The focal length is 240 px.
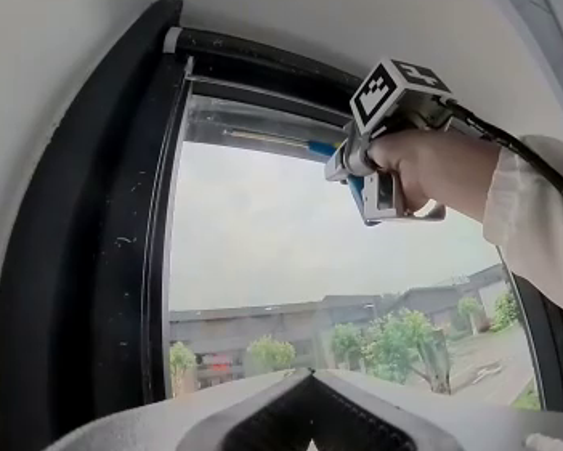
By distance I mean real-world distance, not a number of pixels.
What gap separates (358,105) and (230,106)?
0.754 feet

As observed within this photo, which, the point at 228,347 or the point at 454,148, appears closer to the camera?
the point at 454,148

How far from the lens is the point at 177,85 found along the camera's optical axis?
24.0 cm

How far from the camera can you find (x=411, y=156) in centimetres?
20.3

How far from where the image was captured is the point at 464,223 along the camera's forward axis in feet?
1.687

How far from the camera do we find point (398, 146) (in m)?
0.214

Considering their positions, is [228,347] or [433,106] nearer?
[433,106]

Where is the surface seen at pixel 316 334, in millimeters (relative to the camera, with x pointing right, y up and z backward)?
(44, -140, -289)

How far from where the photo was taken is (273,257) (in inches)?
12.31

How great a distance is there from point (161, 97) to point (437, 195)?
0.278 metres

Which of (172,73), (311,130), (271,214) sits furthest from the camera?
(311,130)

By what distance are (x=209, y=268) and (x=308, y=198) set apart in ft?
0.608

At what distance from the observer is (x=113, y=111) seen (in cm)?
16.6

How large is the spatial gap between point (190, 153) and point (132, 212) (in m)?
0.201

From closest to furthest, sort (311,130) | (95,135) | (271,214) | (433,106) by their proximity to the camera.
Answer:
(95,135), (433,106), (271,214), (311,130)

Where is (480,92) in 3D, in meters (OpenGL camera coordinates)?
(0.491, 0.357, -0.468)

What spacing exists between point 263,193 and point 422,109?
0.746 ft

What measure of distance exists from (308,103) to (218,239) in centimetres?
22.4

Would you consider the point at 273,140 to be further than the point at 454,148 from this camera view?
Yes

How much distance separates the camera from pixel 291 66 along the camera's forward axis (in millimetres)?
303

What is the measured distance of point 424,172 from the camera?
192 mm

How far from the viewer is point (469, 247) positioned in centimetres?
48.3

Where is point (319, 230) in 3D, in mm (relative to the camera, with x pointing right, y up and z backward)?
(57, -7, -357)
